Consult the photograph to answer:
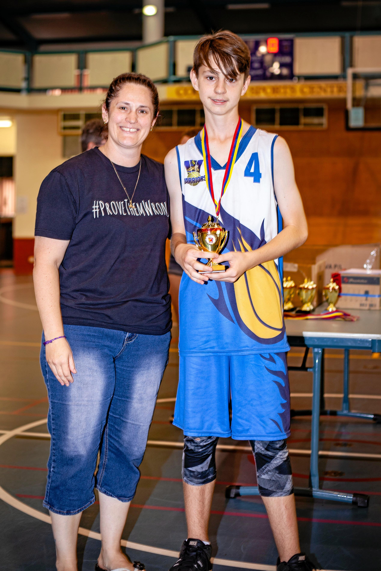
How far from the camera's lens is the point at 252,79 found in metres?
12.2

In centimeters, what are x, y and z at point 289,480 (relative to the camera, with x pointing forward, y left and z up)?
(192, -35, -68)

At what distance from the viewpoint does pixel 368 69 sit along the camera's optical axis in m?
9.55

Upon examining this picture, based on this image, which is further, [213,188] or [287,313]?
[287,313]

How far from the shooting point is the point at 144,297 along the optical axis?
1.91m

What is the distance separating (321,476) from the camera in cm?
310

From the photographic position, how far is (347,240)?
13.4 m

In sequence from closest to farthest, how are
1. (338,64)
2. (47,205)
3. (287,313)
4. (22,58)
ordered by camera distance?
(47,205)
(287,313)
(338,64)
(22,58)

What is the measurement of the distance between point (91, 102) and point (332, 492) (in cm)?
1294

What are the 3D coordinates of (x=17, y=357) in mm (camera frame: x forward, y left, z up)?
(6059, 1914, -801)

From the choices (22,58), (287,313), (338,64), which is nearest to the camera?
(287,313)

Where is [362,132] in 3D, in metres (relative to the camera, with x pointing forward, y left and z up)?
(13.27, -4.17, 3.73)

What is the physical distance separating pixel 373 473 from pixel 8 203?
17404 mm

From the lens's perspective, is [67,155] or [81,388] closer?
[81,388]

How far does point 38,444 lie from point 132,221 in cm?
227

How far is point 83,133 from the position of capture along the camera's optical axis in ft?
10.2

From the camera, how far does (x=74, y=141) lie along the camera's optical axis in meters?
15.2

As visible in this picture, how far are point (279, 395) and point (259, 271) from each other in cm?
44

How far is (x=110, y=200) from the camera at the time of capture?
1860 mm

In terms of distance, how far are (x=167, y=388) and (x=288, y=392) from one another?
9.93ft

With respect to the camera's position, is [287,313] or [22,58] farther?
[22,58]

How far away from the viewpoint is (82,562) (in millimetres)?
2191

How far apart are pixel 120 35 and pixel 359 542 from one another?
19.2 meters
